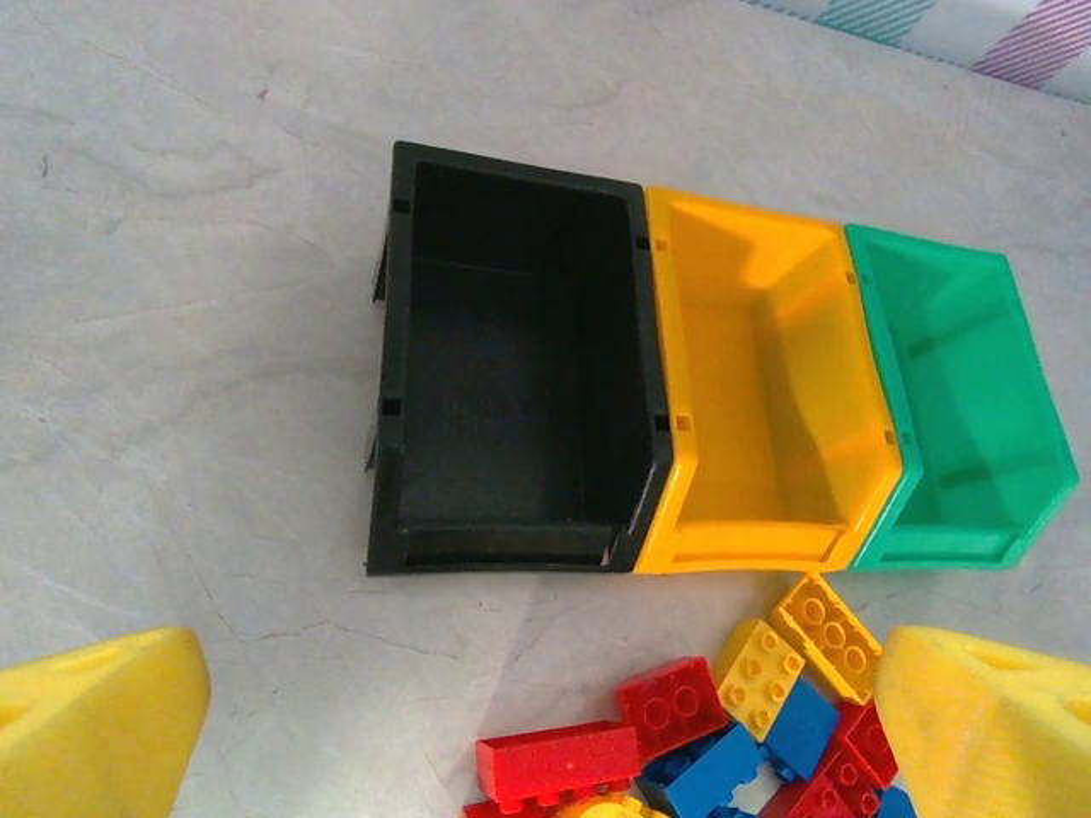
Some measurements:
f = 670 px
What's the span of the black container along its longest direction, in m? approx. 0.182 m
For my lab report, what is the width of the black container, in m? approx. 0.117 m
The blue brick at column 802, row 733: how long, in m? approx. 0.043 m
